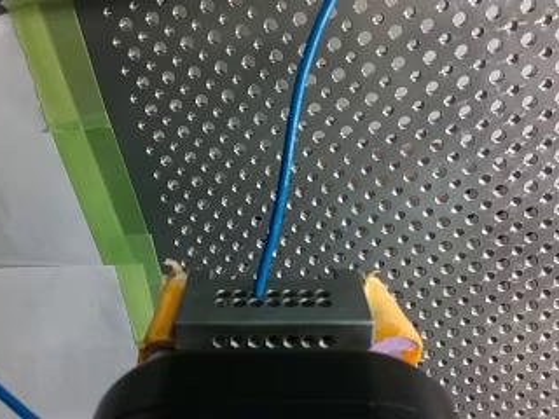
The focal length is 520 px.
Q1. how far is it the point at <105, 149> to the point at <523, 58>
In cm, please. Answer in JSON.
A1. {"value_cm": 30.2}

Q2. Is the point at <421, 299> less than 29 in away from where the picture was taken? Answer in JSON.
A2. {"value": true}

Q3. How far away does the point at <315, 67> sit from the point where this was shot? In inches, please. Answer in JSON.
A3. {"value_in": 14.3}

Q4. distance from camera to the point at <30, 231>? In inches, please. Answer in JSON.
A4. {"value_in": 17.8}

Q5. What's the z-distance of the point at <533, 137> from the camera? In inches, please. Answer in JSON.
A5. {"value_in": 14.4}

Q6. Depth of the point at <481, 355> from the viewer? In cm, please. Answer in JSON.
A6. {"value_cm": 44.1}

